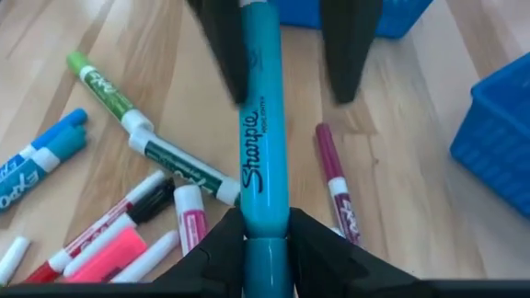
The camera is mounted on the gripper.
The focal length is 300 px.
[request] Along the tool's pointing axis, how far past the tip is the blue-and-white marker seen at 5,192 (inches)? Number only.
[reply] 3.5
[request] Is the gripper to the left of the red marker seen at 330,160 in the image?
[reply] yes
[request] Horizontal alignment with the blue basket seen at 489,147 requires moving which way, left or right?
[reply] right
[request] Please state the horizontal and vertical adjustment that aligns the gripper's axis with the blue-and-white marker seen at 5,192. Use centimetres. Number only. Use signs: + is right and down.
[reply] -16.9, 3.2
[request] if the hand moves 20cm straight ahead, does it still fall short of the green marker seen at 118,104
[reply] no
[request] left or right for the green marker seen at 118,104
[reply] left
